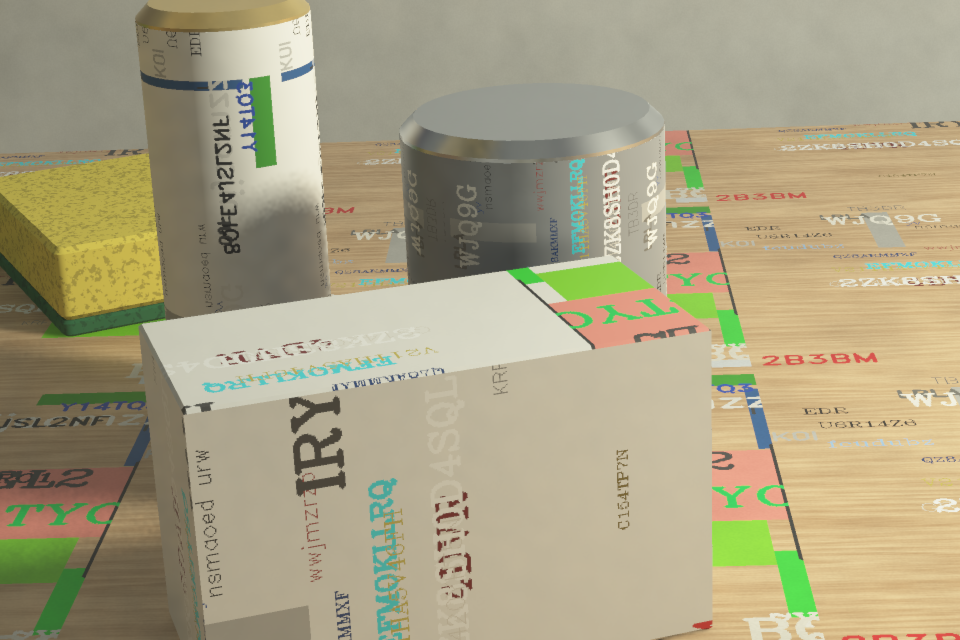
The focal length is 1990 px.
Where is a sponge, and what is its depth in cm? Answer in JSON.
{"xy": [84, 243], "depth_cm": 71.6}
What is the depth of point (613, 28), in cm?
114.9
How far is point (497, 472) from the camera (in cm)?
46.5
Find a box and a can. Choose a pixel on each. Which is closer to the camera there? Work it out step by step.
Box: pixel (438, 462), depth ≈ 45.9 cm
Can: pixel (233, 153), depth ≈ 59.5 cm
Comparison: 45.9 < 59.5
Closer to the camera: box
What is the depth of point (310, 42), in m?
0.607
